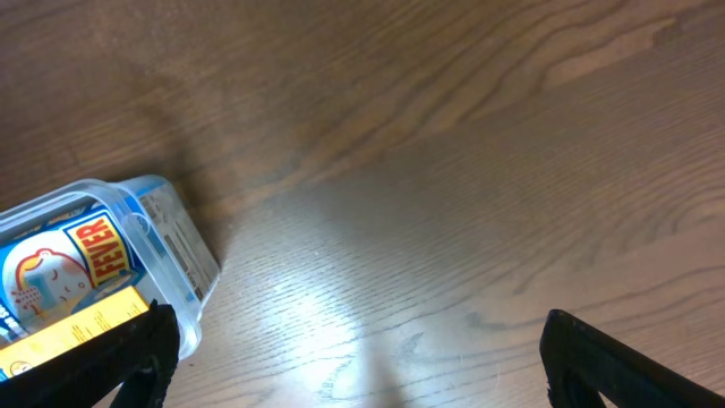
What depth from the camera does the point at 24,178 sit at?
1.008 feet

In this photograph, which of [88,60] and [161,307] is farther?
[88,60]

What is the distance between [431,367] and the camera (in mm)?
378

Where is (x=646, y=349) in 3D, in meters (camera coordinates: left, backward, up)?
(-0.308, -0.390, -0.158)

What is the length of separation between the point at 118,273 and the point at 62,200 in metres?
0.066

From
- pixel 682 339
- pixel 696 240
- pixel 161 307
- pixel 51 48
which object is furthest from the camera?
pixel 682 339

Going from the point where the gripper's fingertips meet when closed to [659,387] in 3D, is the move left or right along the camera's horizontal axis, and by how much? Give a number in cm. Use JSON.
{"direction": "right", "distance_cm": 4.9}

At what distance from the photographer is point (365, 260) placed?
0.345 metres

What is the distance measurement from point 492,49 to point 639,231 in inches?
9.11

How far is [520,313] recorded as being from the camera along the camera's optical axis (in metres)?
0.369

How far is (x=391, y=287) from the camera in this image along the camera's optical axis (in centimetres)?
35.3

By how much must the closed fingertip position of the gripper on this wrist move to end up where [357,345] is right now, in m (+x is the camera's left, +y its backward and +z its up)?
(0.002, -0.271, -0.107)

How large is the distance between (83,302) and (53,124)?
0.149 m

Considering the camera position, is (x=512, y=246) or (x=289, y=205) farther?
(x=512, y=246)

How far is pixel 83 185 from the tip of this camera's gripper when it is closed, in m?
0.236

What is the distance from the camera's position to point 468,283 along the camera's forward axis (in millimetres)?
357

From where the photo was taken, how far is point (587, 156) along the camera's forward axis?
1.097ft

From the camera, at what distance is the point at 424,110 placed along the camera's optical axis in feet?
1.034

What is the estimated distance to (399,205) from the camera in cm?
33.4

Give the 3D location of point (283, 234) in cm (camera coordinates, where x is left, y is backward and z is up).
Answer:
(6.8, -33.3, -2.9)

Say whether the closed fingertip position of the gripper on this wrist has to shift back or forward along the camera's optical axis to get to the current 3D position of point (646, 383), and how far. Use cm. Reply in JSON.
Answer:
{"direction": "back", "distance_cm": 3.3}

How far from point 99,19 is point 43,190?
0.495ft

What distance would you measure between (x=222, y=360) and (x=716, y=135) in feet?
1.688

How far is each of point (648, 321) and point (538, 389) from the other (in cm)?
13.5

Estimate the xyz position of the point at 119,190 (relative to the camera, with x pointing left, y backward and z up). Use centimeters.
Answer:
(16.2, -24.6, 0.8)

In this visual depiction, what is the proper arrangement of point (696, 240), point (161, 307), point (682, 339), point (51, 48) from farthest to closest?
point (682, 339) > point (696, 240) > point (51, 48) > point (161, 307)

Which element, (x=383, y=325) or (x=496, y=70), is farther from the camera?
(x=383, y=325)
